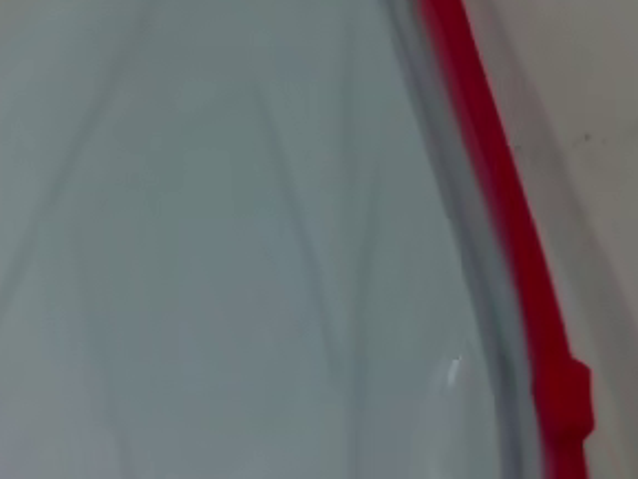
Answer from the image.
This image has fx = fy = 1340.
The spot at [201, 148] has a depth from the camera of 343 mm.
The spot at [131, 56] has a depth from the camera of 379 mm.
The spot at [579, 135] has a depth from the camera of 279 mm.
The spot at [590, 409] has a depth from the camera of 250 mm.
